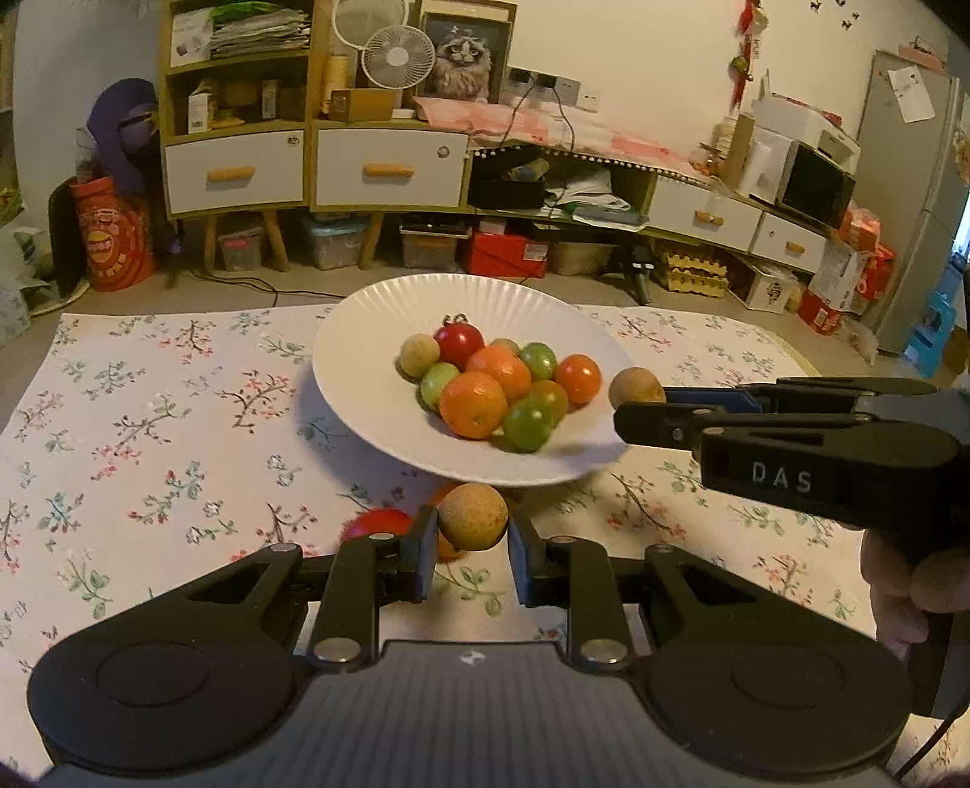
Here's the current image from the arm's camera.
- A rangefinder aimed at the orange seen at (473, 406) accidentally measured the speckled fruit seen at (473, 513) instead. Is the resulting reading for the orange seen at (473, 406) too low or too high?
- Too low.
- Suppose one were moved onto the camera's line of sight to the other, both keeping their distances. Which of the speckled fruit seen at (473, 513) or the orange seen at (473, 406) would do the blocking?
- The speckled fruit.
